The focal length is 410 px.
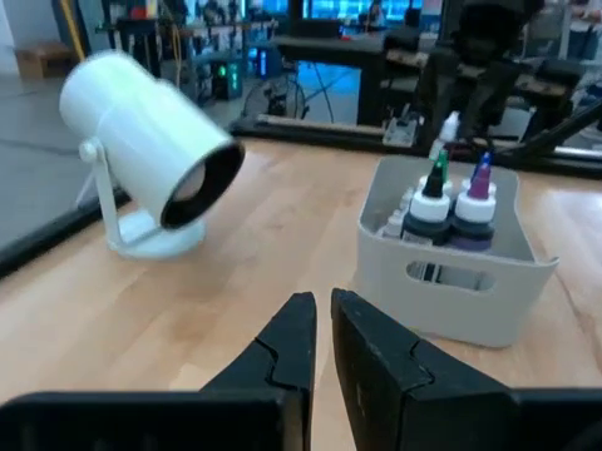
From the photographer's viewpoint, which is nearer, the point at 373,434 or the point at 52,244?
the point at 373,434

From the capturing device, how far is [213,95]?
435.1 cm

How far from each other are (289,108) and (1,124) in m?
2.738

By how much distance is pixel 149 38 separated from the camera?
3.911m

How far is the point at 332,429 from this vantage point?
251 mm

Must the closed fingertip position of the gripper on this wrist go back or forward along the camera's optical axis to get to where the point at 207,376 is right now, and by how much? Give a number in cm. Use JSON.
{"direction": "forward", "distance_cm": 17.2}

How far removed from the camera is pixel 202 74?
4231mm

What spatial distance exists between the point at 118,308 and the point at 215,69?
14.263ft

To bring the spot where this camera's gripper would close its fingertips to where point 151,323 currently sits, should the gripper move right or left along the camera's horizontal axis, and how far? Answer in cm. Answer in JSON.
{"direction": "left", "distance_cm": 12.8}

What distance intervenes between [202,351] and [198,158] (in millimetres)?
158

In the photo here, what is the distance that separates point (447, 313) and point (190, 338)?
0.198 m

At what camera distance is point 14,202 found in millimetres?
2311

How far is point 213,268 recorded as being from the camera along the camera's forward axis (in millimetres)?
398

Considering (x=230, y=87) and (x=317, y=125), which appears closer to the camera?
(x=317, y=125)

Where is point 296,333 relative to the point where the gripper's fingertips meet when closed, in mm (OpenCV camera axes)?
(-6, 0, -32)

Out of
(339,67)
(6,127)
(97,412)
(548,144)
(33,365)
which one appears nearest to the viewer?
(97,412)

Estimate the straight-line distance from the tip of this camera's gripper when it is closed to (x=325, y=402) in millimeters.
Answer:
185

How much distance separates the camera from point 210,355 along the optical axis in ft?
0.984

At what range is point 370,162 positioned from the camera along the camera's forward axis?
692 mm

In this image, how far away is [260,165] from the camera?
659mm

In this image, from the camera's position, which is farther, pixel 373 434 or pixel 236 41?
pixel 236 41

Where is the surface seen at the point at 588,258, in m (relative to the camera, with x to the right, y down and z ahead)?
(0.306, 0.036, 0.444)

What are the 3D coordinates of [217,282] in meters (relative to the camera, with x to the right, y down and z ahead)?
(-0.079, 0.054, 0.380)

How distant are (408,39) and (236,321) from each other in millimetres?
315

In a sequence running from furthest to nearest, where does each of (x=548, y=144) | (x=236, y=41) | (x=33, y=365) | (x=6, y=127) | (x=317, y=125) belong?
(x=236, y=41), (x=6, y=127), (x=317, y=125), (x=548, y=144), (x=33, y=365)

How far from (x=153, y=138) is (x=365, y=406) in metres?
0.320

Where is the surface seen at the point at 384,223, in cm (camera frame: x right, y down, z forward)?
(8.7, -0.2, 43.3)
